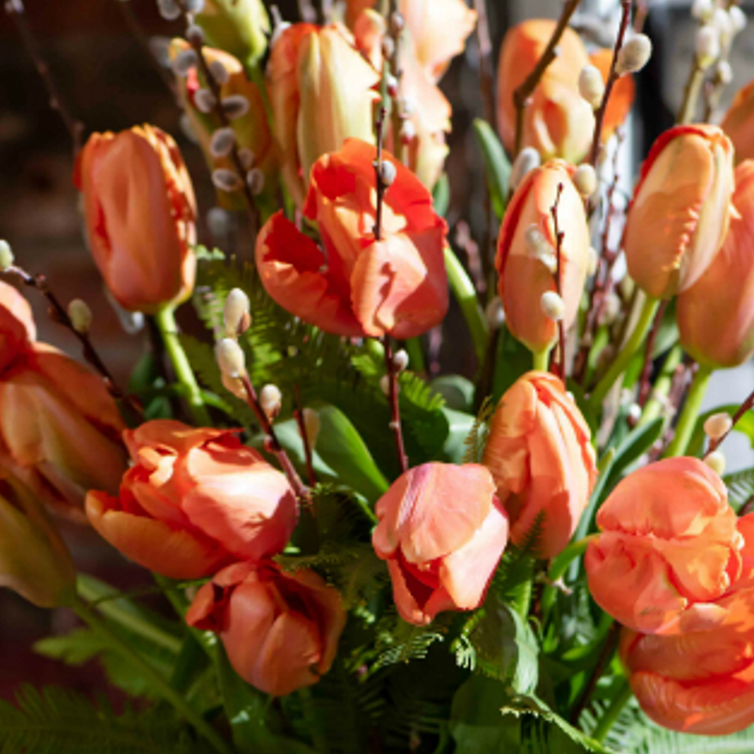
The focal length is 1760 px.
Query: What's the depth of the tulip stem at [152, 675] in this frame, in cm? No need to be exact.
Result: 68 cm or so.
Query: Give me the depth of the tulip bud at [747, 272]. Use cm. No need to be exact.
Result: It's roughly 61 cm from the lens.
Query: What distance is the peach colored tulip at [193, 503] from the camera at, in cm? No need to be exact.
Result: The peach colored tulip at [193, 503] sits about 55 cm away.
Query: What's the camera's distance to pixel [426, 426], in cm? No need to be exact.
Result: About 64 cm.
Query: For the log: distance between the peach colored tulip at [193, 503] and the tulip stem at [152, 675], in cm? No need to be exact.
Result: approx 15 cm
Query: Is pixel [551, 452] out past 40 cm from the camera? Answer yes or no.
Result: yes
